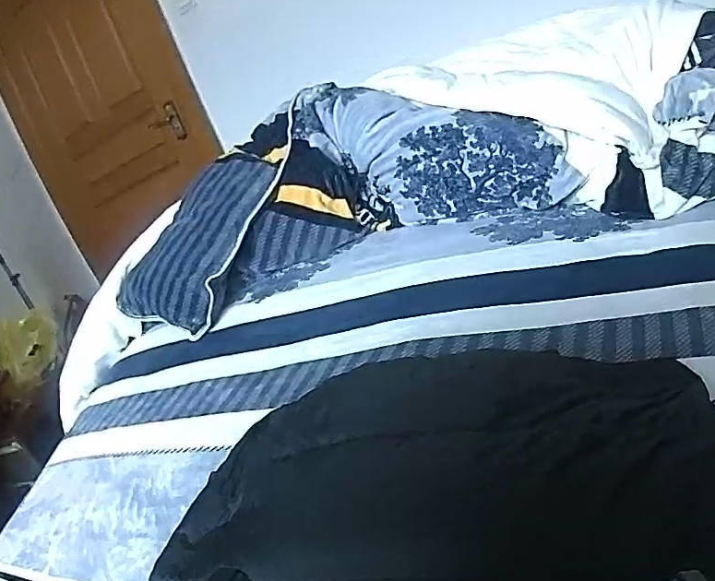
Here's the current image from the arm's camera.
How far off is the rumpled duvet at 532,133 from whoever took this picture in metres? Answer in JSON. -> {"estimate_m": 0.99}
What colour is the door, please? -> The door is an orange-brown colour.
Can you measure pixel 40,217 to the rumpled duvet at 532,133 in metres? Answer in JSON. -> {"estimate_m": 2.49}
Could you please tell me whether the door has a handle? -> Yes, it does.
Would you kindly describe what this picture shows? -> It shows a tilted view of a bedroom, with striped and patterned bedding heaped on a bed, a dark piece of fabric in the foreground and a closed door behind.
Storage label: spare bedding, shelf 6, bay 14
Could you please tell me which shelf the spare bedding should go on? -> The spare bedding should go on shelf 6.
